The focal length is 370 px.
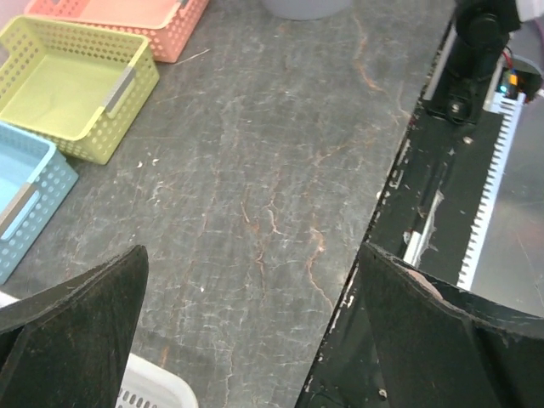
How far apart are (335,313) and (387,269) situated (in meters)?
0.34

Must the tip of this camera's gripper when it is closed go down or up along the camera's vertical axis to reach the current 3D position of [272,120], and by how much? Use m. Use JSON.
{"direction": "up", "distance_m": 0.149}

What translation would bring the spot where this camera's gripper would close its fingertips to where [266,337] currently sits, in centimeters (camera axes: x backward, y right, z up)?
(-28.7, 0.2, -13.9)

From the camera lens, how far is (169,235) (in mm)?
506

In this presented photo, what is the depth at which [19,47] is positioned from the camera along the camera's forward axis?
2.111 feet

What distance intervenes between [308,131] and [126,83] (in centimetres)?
28.2

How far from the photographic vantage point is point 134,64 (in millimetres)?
545

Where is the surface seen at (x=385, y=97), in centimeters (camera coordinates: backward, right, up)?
(-57.0, 17.3, 16.3)

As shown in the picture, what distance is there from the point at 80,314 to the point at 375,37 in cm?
65.7

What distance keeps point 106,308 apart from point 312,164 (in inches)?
17.64

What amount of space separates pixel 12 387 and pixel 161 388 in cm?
30.9

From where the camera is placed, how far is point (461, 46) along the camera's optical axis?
51.6 cm

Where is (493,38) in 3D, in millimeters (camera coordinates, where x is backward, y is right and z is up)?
(-466, 275, 206)

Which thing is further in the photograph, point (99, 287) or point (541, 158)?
point (541, 158)

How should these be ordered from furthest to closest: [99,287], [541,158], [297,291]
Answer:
[541,158] → [297,291] → [99,287]

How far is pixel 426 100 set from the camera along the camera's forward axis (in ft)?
1.83

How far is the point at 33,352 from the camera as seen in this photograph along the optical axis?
7.0cm

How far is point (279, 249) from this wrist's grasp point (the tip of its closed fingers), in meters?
0.34

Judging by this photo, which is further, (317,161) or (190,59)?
(190,59)

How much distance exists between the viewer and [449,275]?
0.44 metres

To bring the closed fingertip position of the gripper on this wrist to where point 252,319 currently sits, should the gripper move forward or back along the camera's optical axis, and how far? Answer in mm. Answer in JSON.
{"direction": "forward", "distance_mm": 298}

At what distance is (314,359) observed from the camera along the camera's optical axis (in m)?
0.42

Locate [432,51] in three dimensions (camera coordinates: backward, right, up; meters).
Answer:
(-0.599, 0.257, 0.245)

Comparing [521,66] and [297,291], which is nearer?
[297,291]

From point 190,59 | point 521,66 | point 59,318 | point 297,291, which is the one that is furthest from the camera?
point 190,59

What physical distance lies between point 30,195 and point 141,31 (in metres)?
0.32

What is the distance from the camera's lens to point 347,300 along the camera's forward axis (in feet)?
1.46
